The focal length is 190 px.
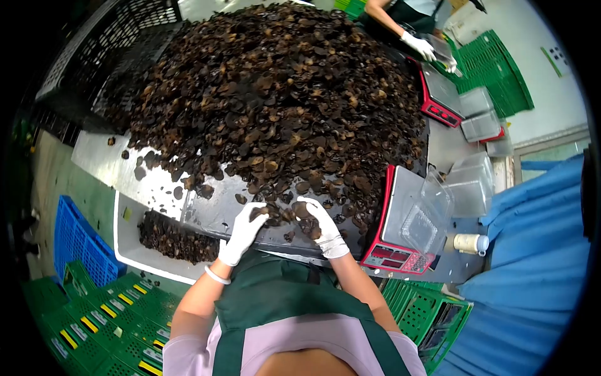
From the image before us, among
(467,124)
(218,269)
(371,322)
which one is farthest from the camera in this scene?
(467,124)

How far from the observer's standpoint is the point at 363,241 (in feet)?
1.88

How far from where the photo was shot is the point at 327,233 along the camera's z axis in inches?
17.47

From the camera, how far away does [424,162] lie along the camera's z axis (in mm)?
659

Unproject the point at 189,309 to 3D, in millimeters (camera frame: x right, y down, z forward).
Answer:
(-235, 245, 300)

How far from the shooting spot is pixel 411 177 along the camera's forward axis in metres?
0.51

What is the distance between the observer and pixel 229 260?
39.8 cm

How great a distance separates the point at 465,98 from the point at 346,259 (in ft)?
3.72

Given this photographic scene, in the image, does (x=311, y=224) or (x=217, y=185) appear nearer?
(x=311, y=224)

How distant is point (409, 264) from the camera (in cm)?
54.3

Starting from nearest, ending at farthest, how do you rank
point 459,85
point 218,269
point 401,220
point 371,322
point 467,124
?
point 371,322
point 218,269
point 401,220
point 467,124
point 459,85

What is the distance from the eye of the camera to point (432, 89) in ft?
1.99

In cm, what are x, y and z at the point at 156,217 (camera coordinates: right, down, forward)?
(-79.7, 13.9, 83.4)

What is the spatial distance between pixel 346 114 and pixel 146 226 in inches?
43.48

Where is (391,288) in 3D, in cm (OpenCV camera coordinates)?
(44.0, 46.3, 78.3)

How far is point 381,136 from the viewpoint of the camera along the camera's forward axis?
1.858 ft

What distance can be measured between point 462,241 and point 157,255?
1.50m

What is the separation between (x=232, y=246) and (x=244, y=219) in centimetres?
7.1

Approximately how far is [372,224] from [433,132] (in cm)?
62.1

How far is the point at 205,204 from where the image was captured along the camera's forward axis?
1.576 feet

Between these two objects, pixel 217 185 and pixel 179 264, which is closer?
pixel 217 185

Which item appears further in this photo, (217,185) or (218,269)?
(217,185)

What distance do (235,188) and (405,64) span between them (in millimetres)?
983
